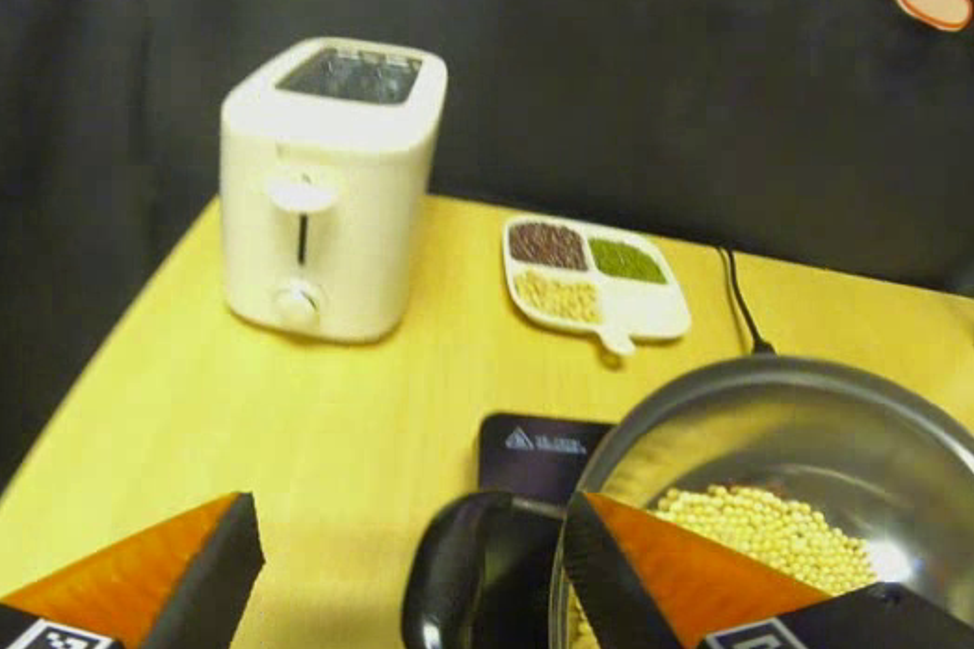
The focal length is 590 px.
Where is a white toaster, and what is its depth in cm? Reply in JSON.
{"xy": [329, 116], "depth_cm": 30.6}
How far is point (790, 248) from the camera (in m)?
0.55
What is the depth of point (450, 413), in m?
0.33
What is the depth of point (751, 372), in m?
0.22
